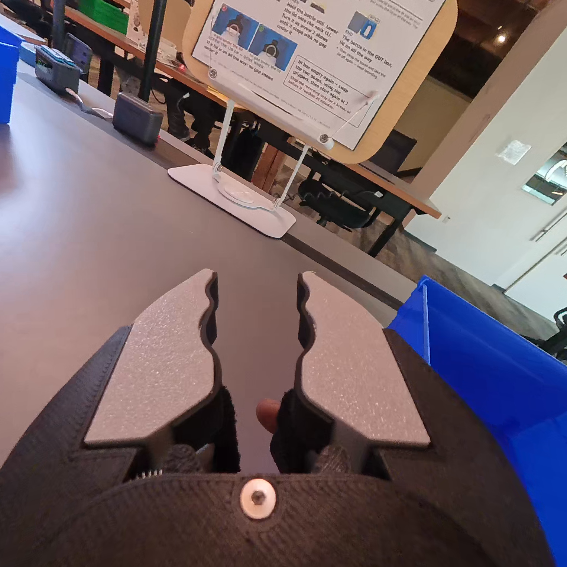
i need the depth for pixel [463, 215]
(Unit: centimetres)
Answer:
Roughly 434.8 cm.
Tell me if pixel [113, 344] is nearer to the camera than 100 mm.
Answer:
yes
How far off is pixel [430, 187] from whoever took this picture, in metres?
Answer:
4.514 m, roughly.
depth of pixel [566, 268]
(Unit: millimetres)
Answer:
Looks like 4286 mm.
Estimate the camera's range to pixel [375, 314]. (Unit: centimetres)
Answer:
It's about 46.0 cm away.
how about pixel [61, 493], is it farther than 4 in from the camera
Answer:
no
